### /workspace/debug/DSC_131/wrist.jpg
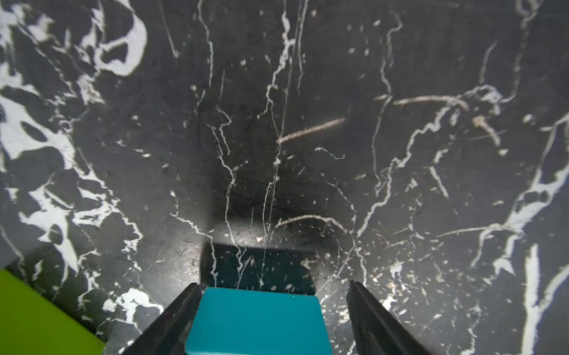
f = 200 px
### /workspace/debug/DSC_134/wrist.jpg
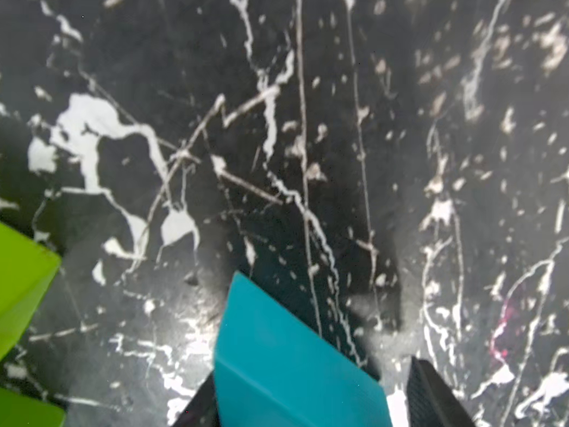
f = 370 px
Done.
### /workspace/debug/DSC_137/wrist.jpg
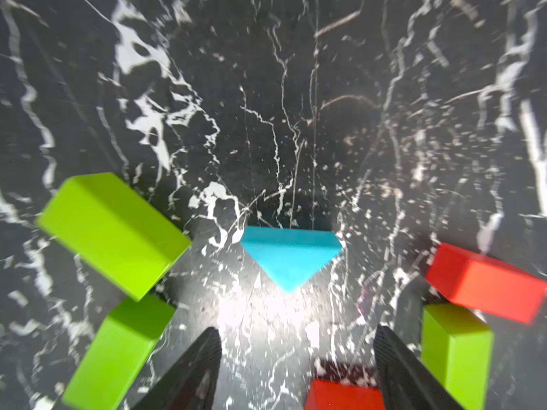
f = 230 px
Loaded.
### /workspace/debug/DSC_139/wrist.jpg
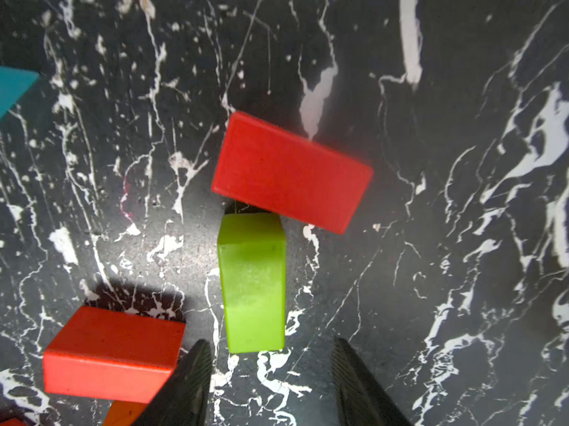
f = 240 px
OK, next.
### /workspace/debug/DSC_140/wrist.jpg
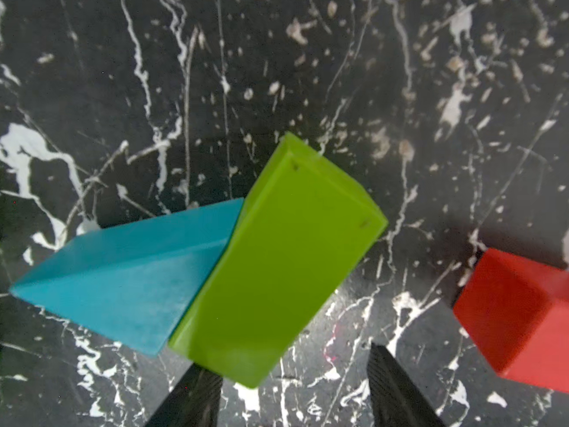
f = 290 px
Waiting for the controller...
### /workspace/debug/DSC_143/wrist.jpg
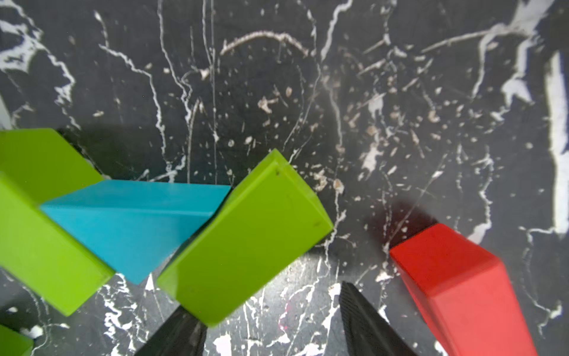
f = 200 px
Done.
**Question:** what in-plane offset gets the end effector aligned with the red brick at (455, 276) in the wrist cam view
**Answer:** I'd say 0.068 metres to the right and 0.023 metres up.

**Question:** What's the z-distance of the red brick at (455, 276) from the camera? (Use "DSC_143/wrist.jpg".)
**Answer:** 0.076 metres from the camera.

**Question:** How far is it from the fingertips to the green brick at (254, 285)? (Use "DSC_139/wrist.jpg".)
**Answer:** The gap is 0.026 metres.

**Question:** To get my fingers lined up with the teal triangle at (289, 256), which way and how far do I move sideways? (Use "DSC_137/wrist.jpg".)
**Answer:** Looks like 0.007 metres to the left.

